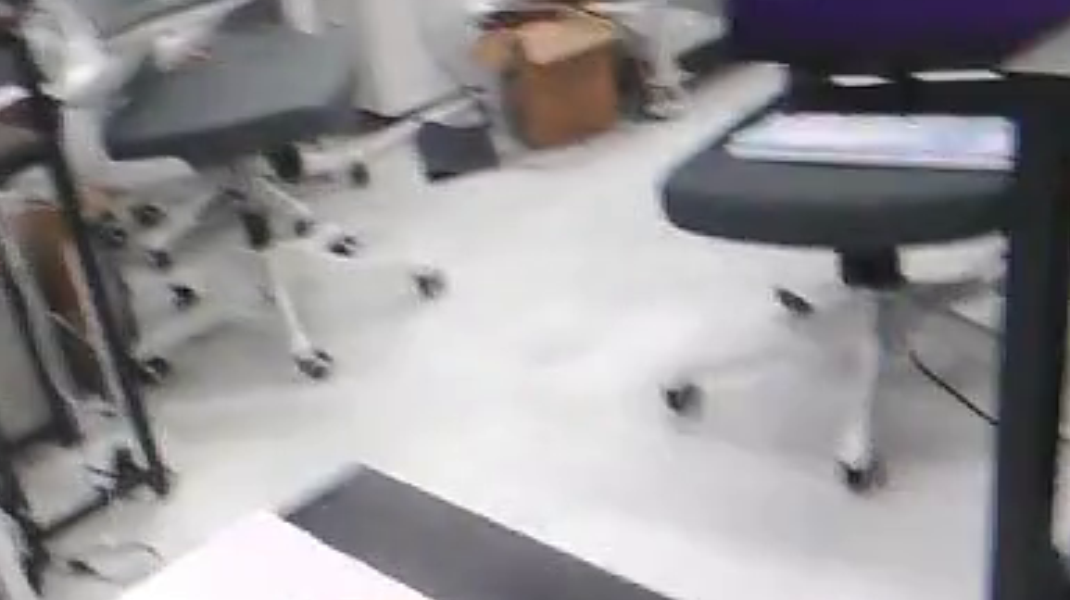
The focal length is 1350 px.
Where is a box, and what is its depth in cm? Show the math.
Location: (557, 62)
Opposite edges: (540, 17), (575, 142)
Apparent size = sqrt((575 - 540)^2 + (142 - 17)^2) = 130 px
Physical size ≈ 32.8 cm
Depth = focal length * physical size / apparent size = 1350 * 32.8 / 130 = 340.6 cm
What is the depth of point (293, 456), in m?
2.343
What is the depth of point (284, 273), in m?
2.908
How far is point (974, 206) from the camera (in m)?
1.634
